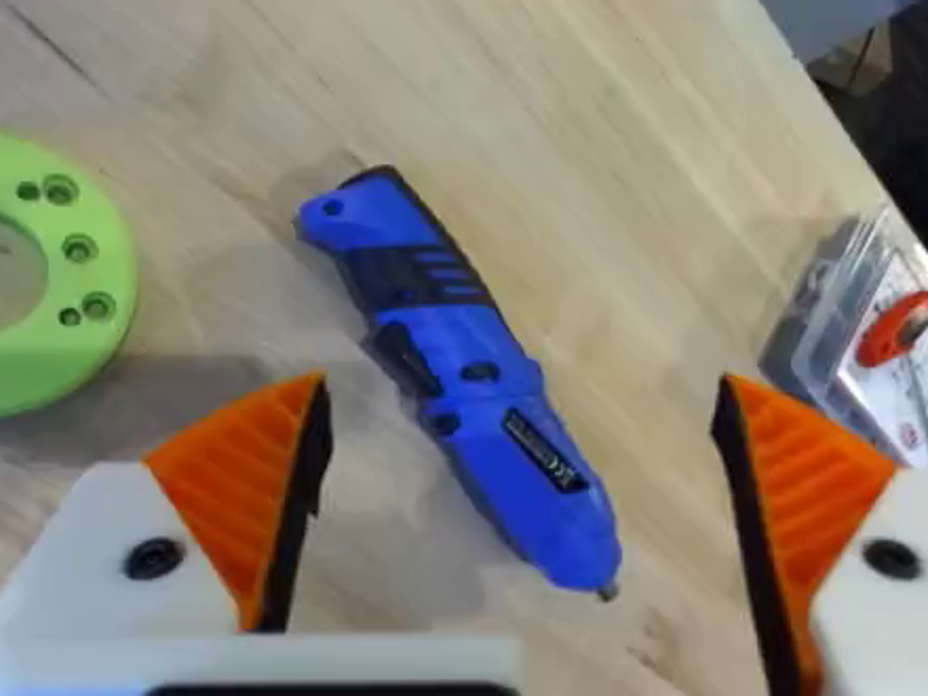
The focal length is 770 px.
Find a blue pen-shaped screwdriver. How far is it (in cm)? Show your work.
Location: (460, 382)
Edges: (420, 425), (525, 354)
Apparent size = sqrt((525 - 420)**2 + (425 - 354)**2) = 127 px
True size ~ 5.1 cm
Distance = focal length * true size / apparent size = 770 * 5.1 / 127 = 30.9 cm
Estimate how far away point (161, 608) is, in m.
0.104
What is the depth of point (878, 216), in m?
0.477
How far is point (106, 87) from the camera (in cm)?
26.7
